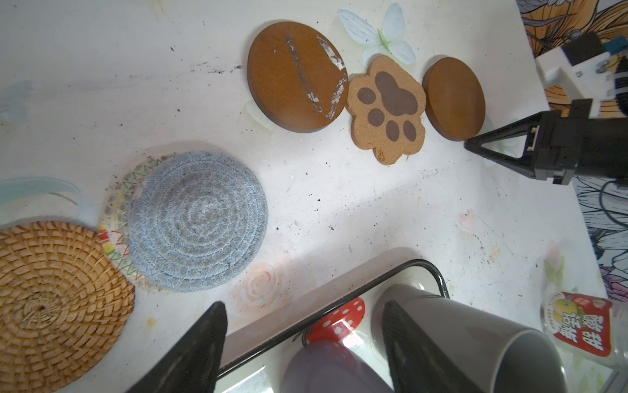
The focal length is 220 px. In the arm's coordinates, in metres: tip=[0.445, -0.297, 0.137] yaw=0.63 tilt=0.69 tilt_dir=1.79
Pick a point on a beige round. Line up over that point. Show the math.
Beige round: pixel (113, 207)
Spot straight below the gripper: (263, 268)
Offset right in the image ≈ -0.114 m
Offset up in the image ≈ 0.050 m
Image right, in the arm's axes = (cos(yaw), sin(yaw)) = (cos(0.63), sin(0.63)) = (0.808, 0.589)
Image up, in the arm's axes = (-sin(yaw), cos(yaw)) = (-0.589, 0.808)
Move = offset right * image right + offset up * image up = -0.114 * (0.808, 0.589) + 0.050 * (-0.589, 0.808) = (-0.122, -0.027) m
New position = tip + move = (0.445, -0.297) + (-0.122, -0.027) = (0.323, -0.324) m
Length of the move = sqrt((-0.122)^2 + (-0.027)^2) = 0.125 m
Lined up to begin with (within 0.02 m)? 0.125 >= 0.02, so no
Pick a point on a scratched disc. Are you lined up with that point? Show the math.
Scratched disc: pixel (295, 76)
Spot straight below the gripper: (263, 268)
Offset right in the image ≈ 0.026 m
Offset up in the image ≈ 0.179 m
Image right, in the arm's axes = (cos(yaw), sin(yaw)) = (cos(0.63), sin(0.63)) = (0.808, 0.589)
Image up, in the arm's axes = (-sin(yaw), cos(yaw)) = (-0.589, 0.808)
Move = offset right * image right + offset up * image up = 0.026 * (0.808, 0.589) + 0.179 * (-0.589, 0.808) = (-0.084, 0.160) m
New position = tip + move = (0.445, -0.297) + (-0.084, 0.160) = (0.361, -0.137) m
Length of the move = sqrt((-0.084)^2 + 0.160^2) = 0.181 m
Lined up (within 0.02 m)? 0.181 >= 0.02, so no
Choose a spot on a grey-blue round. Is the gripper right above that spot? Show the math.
Grey-blue round: pixel (199, 221)
Spot straight below the gripper: (263, 268)
Offset right in the image ≈ -0.056 m
Offset up in the image ≈ 0.041 m
Image right, in the arm's axes = (cos(yaw), sin(yaw)) = (cos(0.63), sin(0.63)) = (0.808, 0.589)
Image up, in the arm's axes = (-sin(yaw), cos(yaw)) = (-0.589, 0.808)
Move = offset right * image right + offset up * image up = -0.056 * (0.808, 0.589) + 0.041 * (-0.589, 0.808) = (-0.069, 0.000) m
New position = tip + move = (0.445, -0.297) + (-0.069, 0.000) = (0.376, -0.297) m
Length of the move = sqrt((-0.069)^2 + 0.000^2) = 0.069 m
Lined up (within 0.02 m)? 0.069 >= 0.02, so no
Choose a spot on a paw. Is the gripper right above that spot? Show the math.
Paw: pixel (387, 109)
Spot straight below the gripper: (263, 268)
Offset right in the image ≈ 0.143 m
Offset up in the image ≈ 0.168 m
Image right, in the arm's axes = (cos(yaw), sin(yaw)) = (cos(0.63), sin(0.63)) = (0.808, 0.589)
Image up, in the arm's axes = (-sin(yaw), cos(yaw)) = (-0.589, 0.808)
Move = offset right * image right + offset up * image up = 0.143 * (0.808, 0.589) + 0.168 * (-0.589, 0.808) = (0.017, 0.220) m
New position = tip + move = (0.445, -0.297) + (0.017, 0.220) = (0.462, -0.077) m
Length of the move = sqrt(0.017^2 + 0.220^2) = 0.221 m
Lined up (within 0.02 m)? 0.221 >= 0.02, so no
